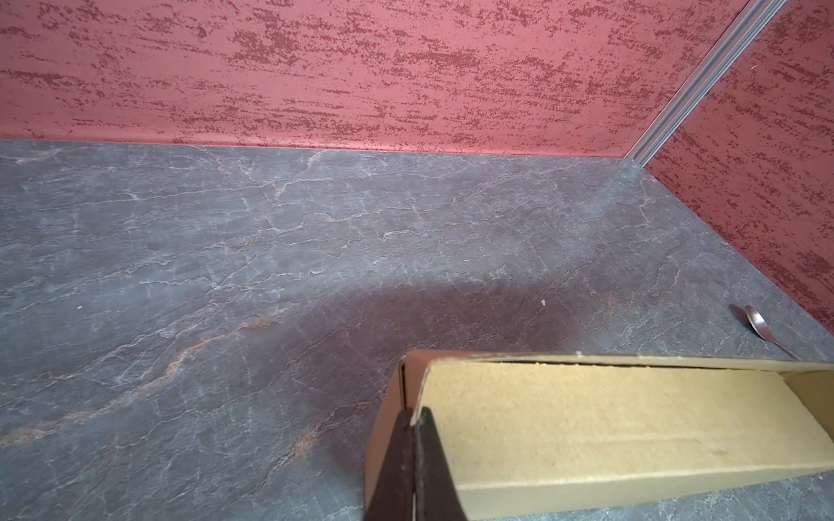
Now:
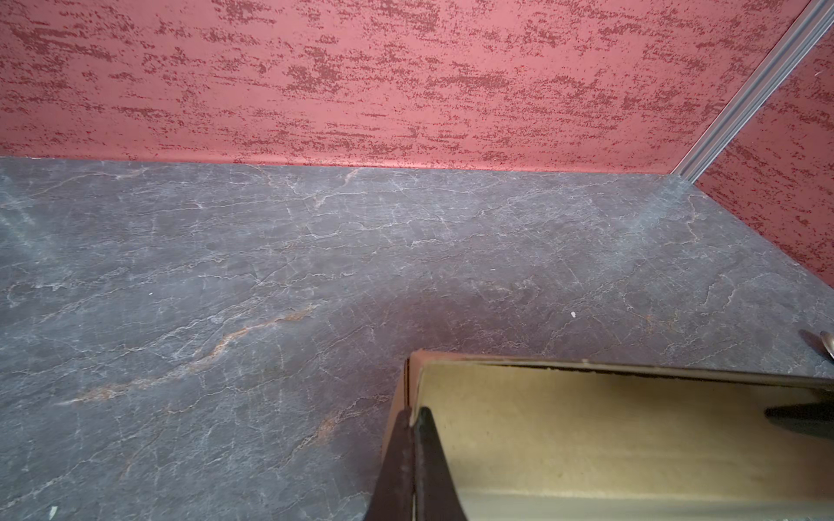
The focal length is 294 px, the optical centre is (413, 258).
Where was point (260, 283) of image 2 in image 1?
[217, 287]
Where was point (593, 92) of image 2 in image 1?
[560, 75]
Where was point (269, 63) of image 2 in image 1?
[210, 26]
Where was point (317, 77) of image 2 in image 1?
[269, 45]
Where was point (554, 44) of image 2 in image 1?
[525, 23]
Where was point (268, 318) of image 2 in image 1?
[229, 327]
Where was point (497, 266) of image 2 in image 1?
[471, 256]
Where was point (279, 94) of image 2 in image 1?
[224, 63]
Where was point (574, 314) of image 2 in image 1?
[543, 302]
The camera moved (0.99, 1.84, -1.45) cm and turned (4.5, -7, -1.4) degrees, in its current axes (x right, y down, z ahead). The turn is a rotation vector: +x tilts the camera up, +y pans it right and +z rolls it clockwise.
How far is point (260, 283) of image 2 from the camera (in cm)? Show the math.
Match in image 1: (217, 287)
Lens distortion: small
With the camera's turn undone = (217, 287) rotated by (-4.5, 7, 1.4) degrees = (263, 304)
Parallax in y = 304 - 283 = 21 px
Pixels from centre = 304 - 258 = 46 px
Depth = (focal length * move down - pixels from centre * move ahead) / parallax = (294 * 1.84 - 46 * (-1.45)) / 21 = (540.96 - (-66.7)) / 21 = 607.66 / 21 = 28.9 cm
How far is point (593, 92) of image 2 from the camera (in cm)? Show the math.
Match in image 1: (560, 75)
Lens distortion: small, but non-square pixels can throw off triangulation
Depth by eye: about 48.4 cm
